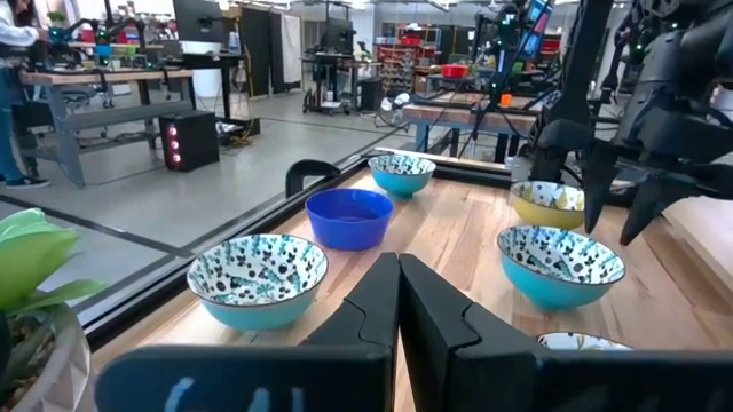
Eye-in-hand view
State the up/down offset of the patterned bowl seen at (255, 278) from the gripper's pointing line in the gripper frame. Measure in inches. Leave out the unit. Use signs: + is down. 5
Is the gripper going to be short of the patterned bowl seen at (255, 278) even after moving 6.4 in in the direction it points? Yep.
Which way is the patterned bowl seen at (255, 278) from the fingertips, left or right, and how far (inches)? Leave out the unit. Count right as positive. -5
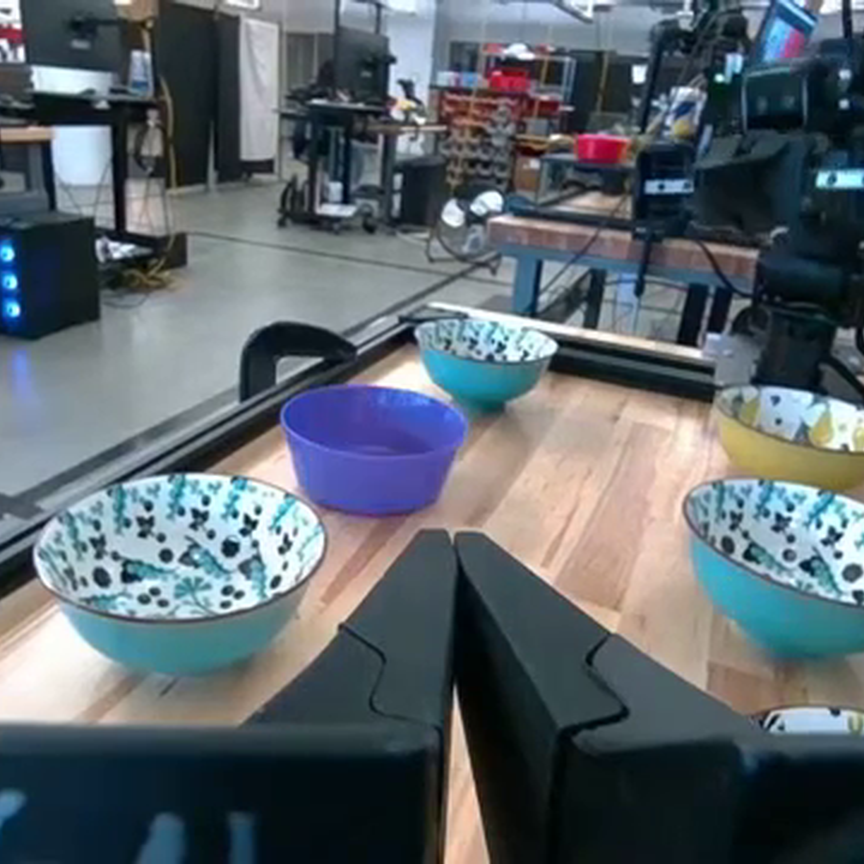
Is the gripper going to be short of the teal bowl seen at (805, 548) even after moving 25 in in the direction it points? Nope.
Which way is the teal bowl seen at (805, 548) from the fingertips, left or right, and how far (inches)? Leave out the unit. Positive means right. 8
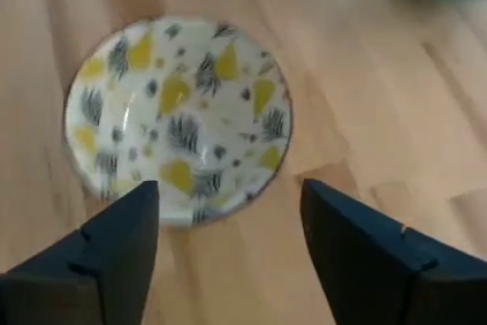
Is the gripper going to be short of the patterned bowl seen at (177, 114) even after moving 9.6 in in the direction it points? Nope.
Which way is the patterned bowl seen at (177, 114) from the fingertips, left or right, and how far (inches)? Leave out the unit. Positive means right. -1
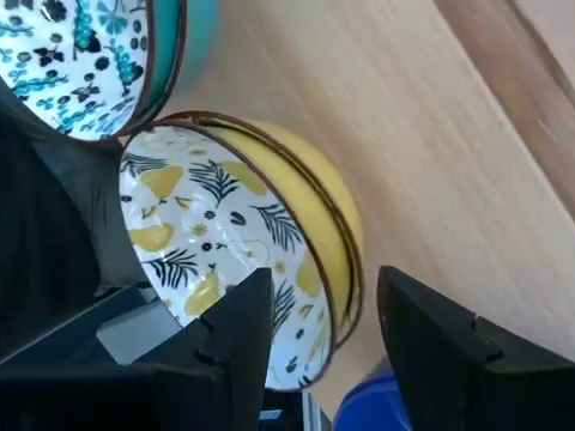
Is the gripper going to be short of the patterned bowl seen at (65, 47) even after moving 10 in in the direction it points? Nope.
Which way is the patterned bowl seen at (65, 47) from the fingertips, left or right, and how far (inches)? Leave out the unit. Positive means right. -5
